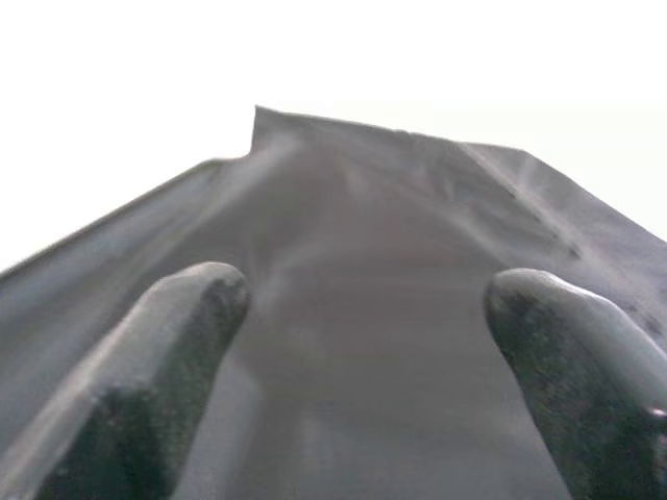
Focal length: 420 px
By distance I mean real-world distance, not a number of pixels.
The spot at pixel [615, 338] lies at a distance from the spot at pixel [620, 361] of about 0.2 inches.
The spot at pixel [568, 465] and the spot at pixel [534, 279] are 1.3 inches apart.
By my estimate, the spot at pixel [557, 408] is 2.8 inches from the camera.
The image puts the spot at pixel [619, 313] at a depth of 3.0 inches.
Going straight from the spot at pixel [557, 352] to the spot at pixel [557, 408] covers 0.4 inches.
